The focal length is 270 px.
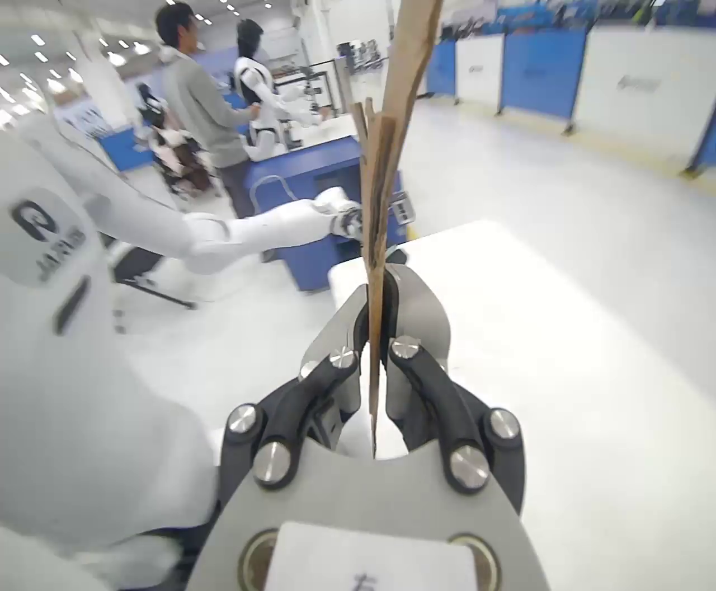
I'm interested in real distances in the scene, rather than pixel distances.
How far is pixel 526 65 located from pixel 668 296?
3.76m

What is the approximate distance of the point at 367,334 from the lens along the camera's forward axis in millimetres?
110

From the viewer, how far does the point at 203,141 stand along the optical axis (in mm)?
1681

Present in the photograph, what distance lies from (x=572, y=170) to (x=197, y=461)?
343.6 cm

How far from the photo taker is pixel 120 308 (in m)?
2.05

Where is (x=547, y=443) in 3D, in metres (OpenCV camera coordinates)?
(0.290, 0.277, 0.441)

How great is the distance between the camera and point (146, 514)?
31.6 centimetres

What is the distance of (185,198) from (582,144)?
5338 millimetres

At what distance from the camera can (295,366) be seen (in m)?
1.49

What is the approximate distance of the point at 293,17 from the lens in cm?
522.7

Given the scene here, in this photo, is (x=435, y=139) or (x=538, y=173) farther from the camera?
(x=435, y=139)

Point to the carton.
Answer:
(385, 139)

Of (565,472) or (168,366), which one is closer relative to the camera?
(565,472)

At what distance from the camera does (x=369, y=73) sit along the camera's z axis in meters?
5.46

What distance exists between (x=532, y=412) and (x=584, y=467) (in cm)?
10.5

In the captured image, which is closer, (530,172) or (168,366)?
(168,366)

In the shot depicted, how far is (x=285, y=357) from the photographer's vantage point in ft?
5.08

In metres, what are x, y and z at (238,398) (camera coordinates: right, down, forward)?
(-0.725, 0.637, 1.377)
